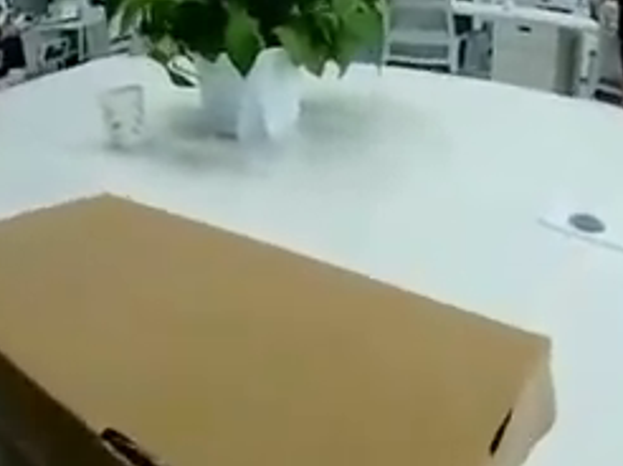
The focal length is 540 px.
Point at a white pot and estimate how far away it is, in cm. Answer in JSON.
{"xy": [251, 110], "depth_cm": 70.3}
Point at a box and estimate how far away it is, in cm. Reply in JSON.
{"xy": [279, 421], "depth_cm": 12.7}
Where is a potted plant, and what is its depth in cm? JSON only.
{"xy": [239, 11], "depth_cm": 57.5}
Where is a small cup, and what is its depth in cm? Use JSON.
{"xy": [127, 100], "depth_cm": 73.1}
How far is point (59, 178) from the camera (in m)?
0.684
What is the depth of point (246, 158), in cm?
66.6
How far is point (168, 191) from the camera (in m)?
0.600
